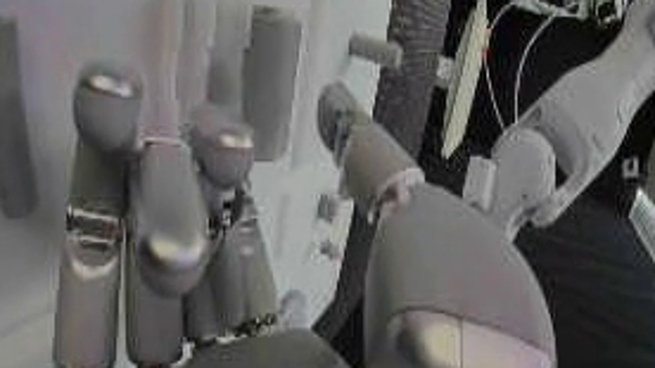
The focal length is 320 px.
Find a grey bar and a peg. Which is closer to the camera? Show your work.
Grey bar: at (5, 115), depth ~ 7.2 cm
Peg: at (274, 81), depth ~ 15.0 cm
Compare the depths: 7.2 < 15.0
Closer: grey bar
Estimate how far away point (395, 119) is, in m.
0.45
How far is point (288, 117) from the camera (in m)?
0.16
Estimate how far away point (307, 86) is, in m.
0.22
